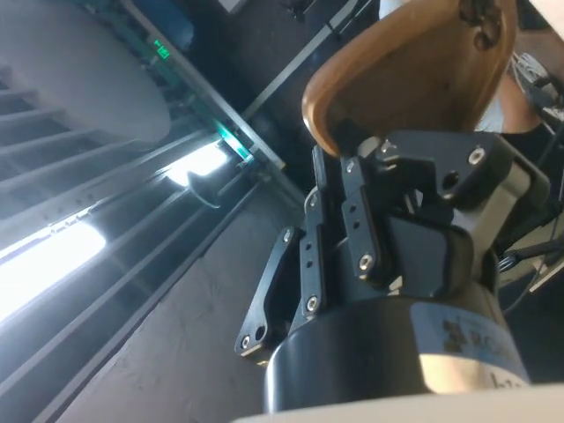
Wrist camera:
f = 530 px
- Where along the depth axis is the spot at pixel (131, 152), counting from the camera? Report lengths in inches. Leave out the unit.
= 146.5
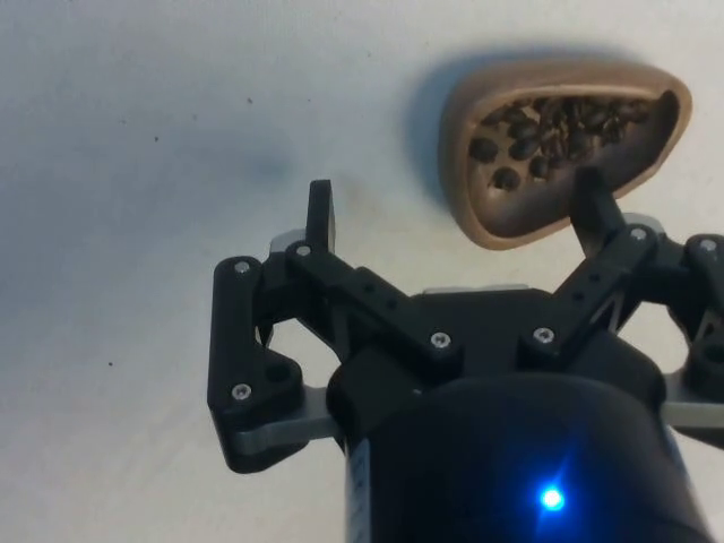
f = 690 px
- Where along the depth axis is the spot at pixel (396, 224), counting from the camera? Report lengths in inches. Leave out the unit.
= 11.6
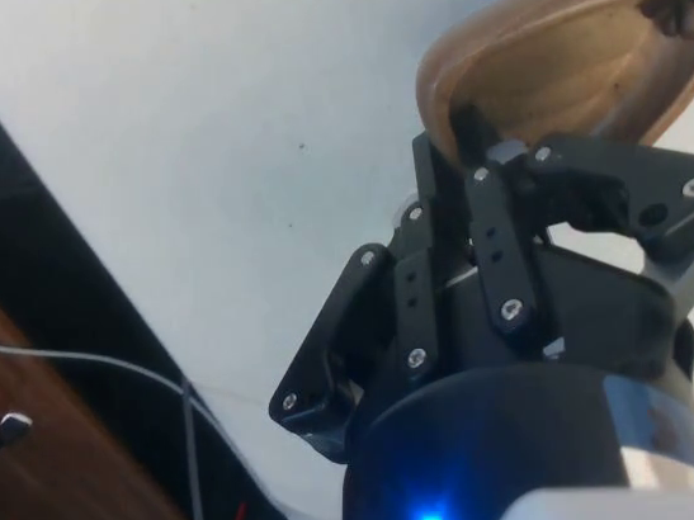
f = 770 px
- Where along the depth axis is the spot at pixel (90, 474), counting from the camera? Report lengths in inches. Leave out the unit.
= 38.7
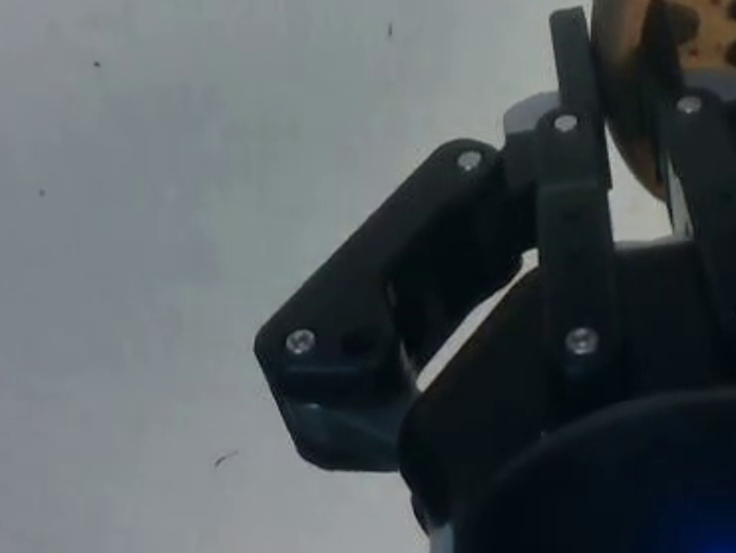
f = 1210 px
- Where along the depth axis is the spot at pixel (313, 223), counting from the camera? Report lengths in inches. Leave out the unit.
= 20.8
